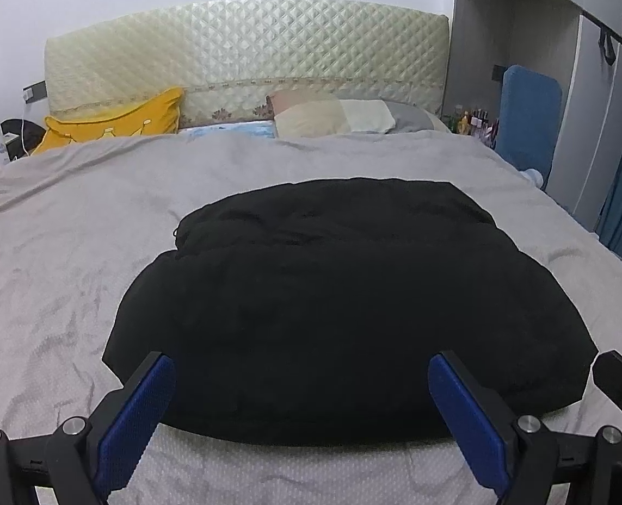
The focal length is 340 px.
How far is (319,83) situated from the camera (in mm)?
1230

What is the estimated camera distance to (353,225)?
0.349m

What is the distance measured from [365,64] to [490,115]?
75.0 cm

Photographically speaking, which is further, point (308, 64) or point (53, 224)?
point (308, 64)

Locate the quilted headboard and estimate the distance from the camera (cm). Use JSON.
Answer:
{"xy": [246, 48], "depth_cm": 110.6}

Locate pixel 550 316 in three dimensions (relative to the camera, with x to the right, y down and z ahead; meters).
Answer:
(0.261, 0.067, 0.291)

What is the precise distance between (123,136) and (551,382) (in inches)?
49.16

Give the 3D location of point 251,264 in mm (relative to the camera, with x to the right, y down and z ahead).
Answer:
(-52, 10, 291)

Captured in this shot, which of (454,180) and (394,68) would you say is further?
(394,68)

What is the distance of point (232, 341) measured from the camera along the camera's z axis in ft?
0.825

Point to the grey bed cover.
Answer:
[7, 261]

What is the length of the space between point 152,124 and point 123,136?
0.111 metres

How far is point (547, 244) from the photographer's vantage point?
58.6 cm

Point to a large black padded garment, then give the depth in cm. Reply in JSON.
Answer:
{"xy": [340, 309], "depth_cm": 26.4}

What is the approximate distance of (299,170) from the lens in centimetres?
79.6

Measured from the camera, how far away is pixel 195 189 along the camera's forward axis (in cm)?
70.1

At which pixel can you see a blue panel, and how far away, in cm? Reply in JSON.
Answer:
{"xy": [526, 118], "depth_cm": 101.2}

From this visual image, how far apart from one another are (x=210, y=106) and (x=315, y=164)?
0.657m

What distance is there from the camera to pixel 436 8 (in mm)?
1159

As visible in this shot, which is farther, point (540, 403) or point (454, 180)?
point (454, 180)

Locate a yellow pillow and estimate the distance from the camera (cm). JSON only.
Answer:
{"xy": [117, 124], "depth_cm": 100.4}

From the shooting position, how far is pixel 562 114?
105.0cm
